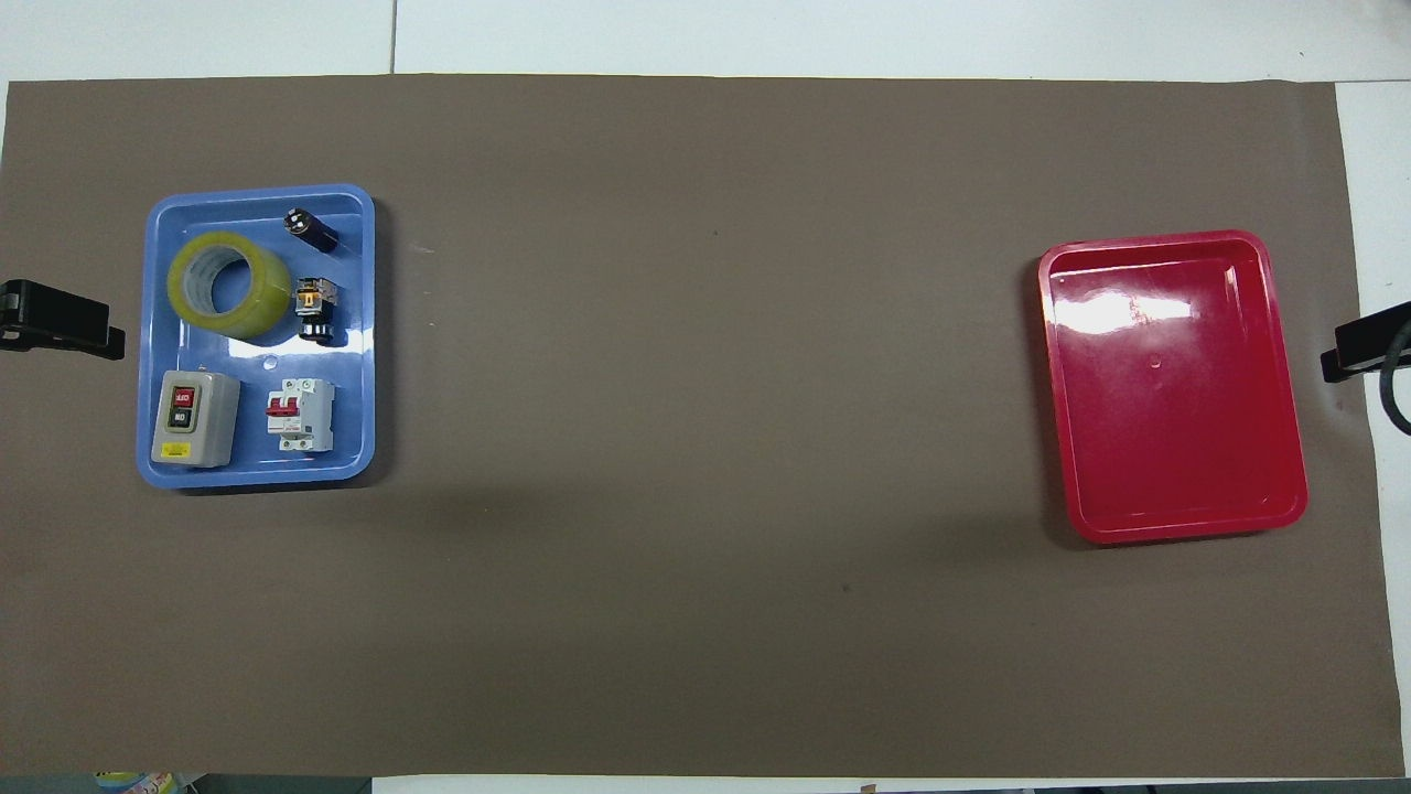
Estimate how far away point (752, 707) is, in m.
0.819
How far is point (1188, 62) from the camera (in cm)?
90.7
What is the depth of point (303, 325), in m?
0.849
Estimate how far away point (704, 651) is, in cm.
82.8
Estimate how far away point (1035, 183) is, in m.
0.883
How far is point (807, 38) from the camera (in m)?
0.911
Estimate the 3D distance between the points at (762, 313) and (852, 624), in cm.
36.3
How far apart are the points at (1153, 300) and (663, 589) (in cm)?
64.8
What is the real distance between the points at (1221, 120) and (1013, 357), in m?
0.383
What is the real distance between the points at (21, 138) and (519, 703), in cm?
88.9
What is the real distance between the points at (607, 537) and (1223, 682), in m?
0.687
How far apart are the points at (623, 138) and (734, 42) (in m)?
0.182
